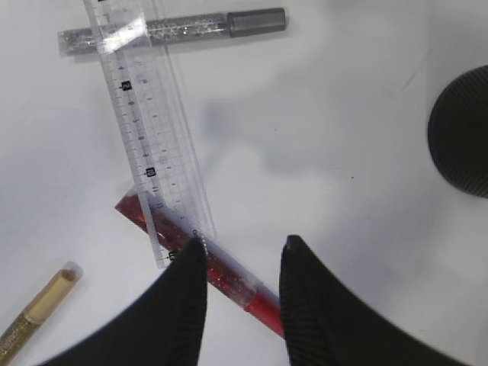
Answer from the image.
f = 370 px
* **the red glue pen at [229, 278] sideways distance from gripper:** 0.6 cm left
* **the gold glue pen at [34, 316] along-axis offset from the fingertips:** 6.9 cm
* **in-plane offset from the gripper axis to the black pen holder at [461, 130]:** 12.7 cm right, 0.5 cm up
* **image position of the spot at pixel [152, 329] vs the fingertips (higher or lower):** lower
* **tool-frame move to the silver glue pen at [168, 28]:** 3.8 cm left, 5.8 cm up, 12.5 cm forward
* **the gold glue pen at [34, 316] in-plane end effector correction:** 12.0 cm left, 9.7 cm down
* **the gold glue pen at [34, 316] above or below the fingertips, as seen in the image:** below
